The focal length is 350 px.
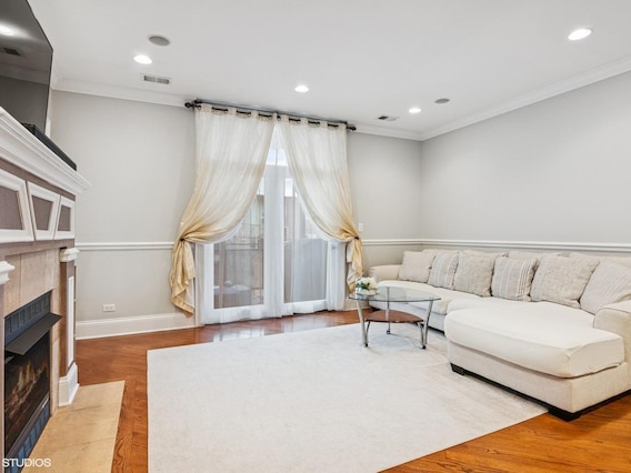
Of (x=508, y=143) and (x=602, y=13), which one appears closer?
(x=602, y=13)

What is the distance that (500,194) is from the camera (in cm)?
443

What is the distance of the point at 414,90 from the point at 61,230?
3.64 metres

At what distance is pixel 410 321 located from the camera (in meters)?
3.43

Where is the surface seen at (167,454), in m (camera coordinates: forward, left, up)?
(1.75, 0.75, -1.10)

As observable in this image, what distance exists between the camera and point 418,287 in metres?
4.40

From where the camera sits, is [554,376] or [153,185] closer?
[554,376]

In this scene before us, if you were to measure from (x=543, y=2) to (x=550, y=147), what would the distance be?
1.88 metres

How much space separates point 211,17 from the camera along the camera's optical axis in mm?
2609

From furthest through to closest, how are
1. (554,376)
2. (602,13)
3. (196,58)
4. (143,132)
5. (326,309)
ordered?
(326,309)
(143,132)
(196,58)
(602,13)
(554,376)

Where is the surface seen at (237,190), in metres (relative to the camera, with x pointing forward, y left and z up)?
(4.33, 0.98, 0.57)

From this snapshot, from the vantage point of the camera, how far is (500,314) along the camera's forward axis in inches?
107

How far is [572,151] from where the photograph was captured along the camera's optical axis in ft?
12.1

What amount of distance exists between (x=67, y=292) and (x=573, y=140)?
4752 millimetres

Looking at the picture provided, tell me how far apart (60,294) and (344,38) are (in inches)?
112

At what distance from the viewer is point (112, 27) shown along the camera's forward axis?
274 cm

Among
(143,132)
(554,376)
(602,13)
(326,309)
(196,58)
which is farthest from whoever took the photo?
(326,309)

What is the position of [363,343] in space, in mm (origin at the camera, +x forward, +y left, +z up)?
(3445, -479, -1062)

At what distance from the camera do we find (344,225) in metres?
4.95

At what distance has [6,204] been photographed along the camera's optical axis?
1275 mm

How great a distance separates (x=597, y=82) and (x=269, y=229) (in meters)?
3.87

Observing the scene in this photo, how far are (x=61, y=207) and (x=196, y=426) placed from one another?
1.55m

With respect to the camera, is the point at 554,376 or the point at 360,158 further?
the point at 360,158
